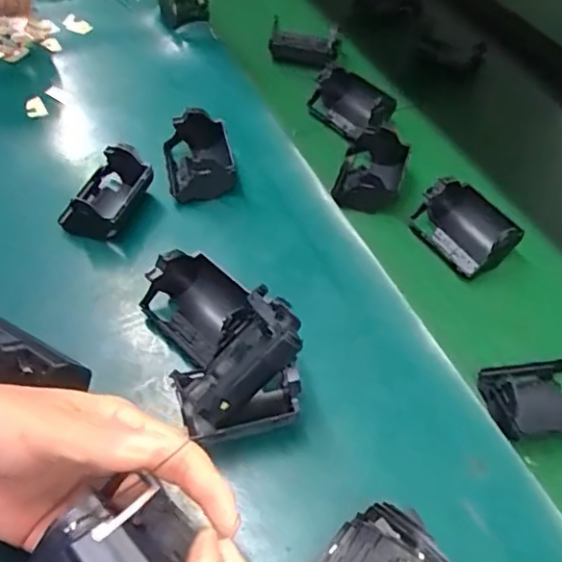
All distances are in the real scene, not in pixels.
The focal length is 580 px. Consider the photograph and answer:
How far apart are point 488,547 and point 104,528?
19.8 cm

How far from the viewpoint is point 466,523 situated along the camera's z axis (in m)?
0.311

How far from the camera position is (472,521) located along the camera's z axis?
311 millimetres

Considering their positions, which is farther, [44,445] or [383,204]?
[383,204]

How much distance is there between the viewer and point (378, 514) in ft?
0.977

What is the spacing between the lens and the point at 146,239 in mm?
478

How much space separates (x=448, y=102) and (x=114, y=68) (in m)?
0.360

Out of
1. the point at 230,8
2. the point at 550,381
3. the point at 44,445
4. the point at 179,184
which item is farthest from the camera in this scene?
the point at 230,8

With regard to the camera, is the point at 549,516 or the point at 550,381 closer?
the point at 549,516

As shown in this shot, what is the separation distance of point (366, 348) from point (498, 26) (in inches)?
18.92

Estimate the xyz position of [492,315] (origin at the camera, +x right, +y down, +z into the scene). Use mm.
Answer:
(148, 24, 409)

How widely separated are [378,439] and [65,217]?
0.886 feet

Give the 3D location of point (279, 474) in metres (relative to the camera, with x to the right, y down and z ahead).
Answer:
(-0.001, 0.111, 0.334)

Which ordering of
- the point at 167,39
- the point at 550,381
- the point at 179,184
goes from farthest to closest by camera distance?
1. the point at 167,39
2. the point at 179,184
3. the point at 550,381

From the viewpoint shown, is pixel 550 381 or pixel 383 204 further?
pixel 383 204

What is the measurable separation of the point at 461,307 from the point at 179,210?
234 millimetres

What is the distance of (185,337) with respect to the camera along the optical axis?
387 mm

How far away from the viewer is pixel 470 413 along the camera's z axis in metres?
0.350

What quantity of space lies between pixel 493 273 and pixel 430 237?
0.054 meters

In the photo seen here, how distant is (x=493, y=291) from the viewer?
42.5 cm

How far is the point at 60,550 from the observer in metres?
0.210

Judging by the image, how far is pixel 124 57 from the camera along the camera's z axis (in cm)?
60.5

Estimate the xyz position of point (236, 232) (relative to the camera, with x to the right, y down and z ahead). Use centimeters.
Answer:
(-3.5, -3.9, 46.2)
